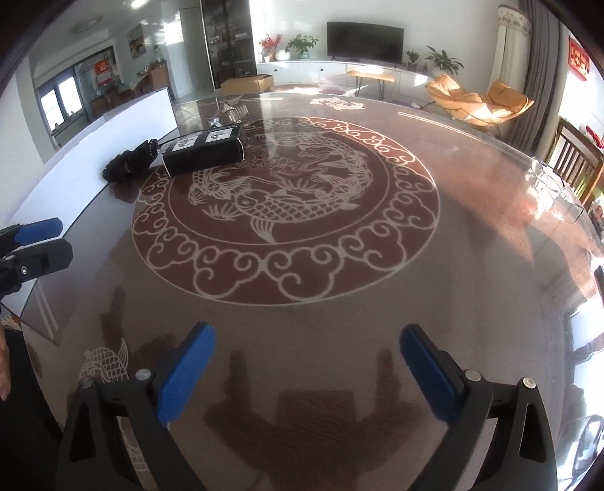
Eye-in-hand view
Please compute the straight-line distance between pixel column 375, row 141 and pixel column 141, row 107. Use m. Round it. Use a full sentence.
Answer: The direct distance between pixel column 375, row 141 and pixel column 141, row 107 works out to 0.42 m.
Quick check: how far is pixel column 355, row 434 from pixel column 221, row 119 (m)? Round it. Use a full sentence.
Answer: Measured in 3D, the distance from pixel column 355, row 434 to pixel column 221, row 119 is 0.38 m.
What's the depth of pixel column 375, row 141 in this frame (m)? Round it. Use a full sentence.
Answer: The camera is separated from pixel column 375, row 141 by 0.28 m.
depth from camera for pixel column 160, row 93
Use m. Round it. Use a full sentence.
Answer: Pixel column 160, row 93 appears at a camera distance of 0.31 m.
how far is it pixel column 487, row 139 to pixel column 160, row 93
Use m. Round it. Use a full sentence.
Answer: Pixel column 487, row 139 and pixel column 160, row 93 are 0.69 m apart.
